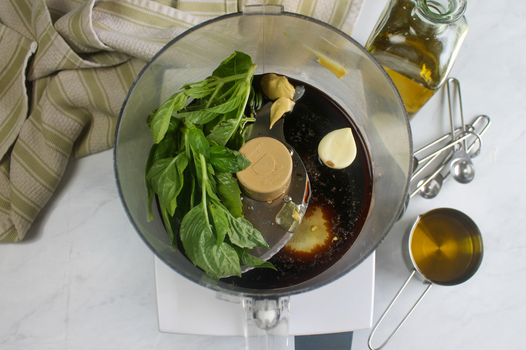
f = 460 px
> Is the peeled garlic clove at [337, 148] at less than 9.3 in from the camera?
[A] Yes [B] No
[B]
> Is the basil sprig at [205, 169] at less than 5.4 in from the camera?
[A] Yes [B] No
[B]
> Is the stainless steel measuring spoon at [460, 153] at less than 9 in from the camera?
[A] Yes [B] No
[B]
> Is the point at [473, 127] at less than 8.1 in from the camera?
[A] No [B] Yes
[A]
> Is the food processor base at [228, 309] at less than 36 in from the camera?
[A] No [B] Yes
[B]
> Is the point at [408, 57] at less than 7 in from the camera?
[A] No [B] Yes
[A]
